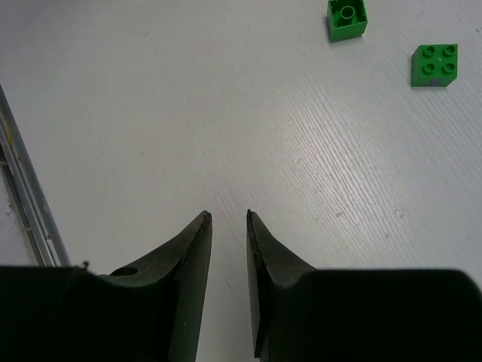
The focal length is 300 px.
Is the small green lego near (434, 62) leftwards compared to the claw?
A) Yes
B) No
Answer: B)
Project the fingertip-to-small green lego near (434, 62) vector onto the approach axis: how long is it?
A) 6.7 inches
B) 4.6 inches
Answer: A)
